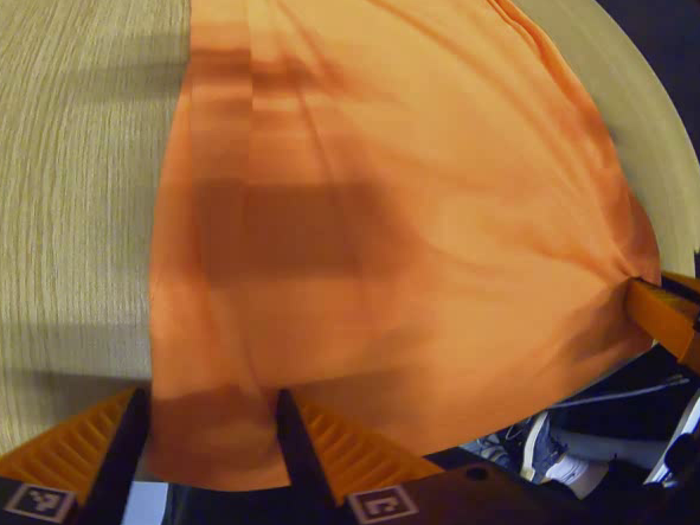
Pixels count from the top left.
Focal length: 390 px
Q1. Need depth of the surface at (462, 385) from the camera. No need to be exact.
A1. It's roughly 0.17 metres from the lens.

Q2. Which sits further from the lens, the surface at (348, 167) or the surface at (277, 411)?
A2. Looks like the surface at (348, 167).

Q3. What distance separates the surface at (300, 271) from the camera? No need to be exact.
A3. Close to 0.15 metres.

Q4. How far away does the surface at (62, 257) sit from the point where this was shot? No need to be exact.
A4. Estimated at 0.12 metres.

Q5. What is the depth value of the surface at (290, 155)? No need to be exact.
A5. About 0.15 metres.

